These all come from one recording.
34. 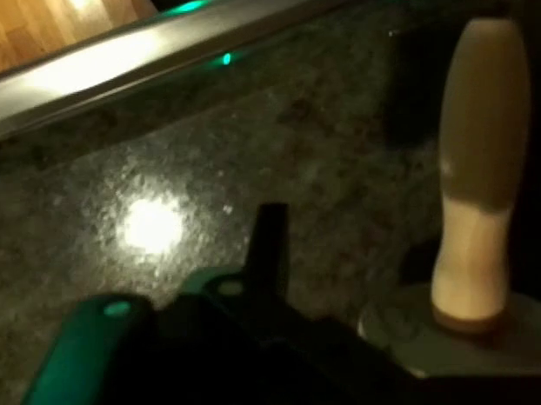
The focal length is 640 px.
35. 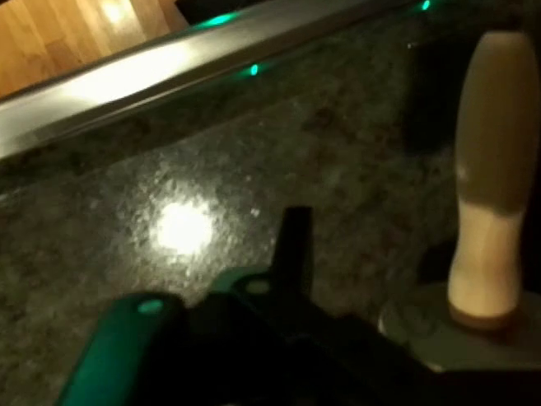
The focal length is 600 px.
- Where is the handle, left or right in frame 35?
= right
